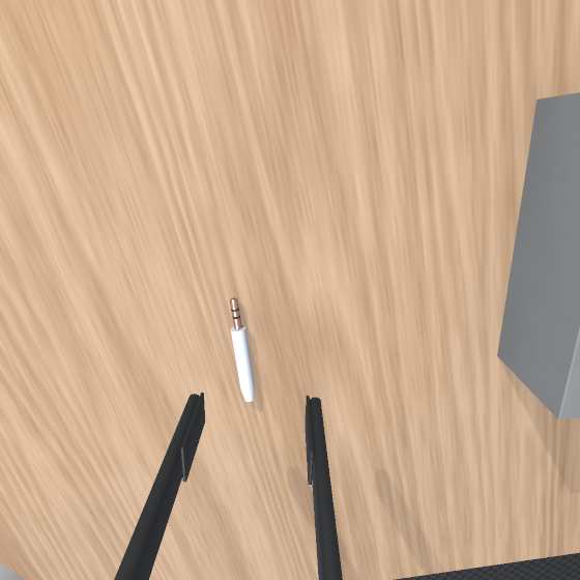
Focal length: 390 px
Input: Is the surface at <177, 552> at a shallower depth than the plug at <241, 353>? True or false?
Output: False
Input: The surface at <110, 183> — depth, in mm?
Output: About 153 millimeters
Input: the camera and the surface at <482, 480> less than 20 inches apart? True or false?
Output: True
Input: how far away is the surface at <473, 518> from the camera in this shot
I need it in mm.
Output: About 218 millimeters
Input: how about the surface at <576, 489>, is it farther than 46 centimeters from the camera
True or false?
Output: False
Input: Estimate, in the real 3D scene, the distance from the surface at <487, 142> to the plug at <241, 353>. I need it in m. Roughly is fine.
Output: About 0.13 meters
